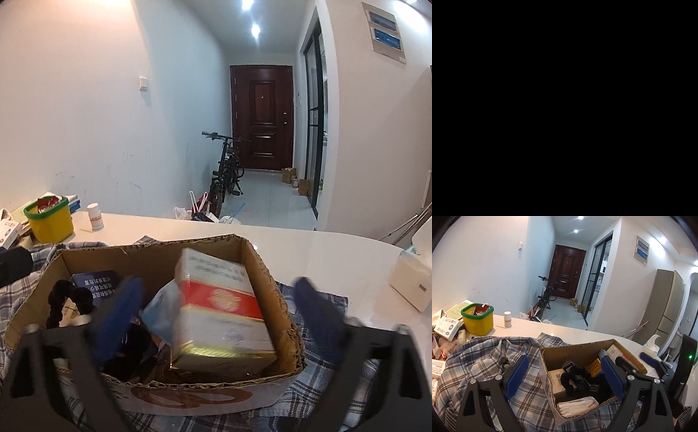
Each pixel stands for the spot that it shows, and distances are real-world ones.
The distance of the spot at 483,349 from the spot at 550,379 is about 207 millimeters.
The white pill bottle at 508,320 lies at roughly 367 millimeters from the camera.
The plaid cloth at 482,365 sits 170 millimeters from the camera.
In terms of distance to the camera, between the spot at 566,330 and the white packet at 578,407 the larger belongs to the spot at 566,330.
The depth of the spot at 576,300 exceeds that of the spot at 483,349 by 3193 millimeters.
The spot at 603,246 is at a depth of 1731 millimeters.
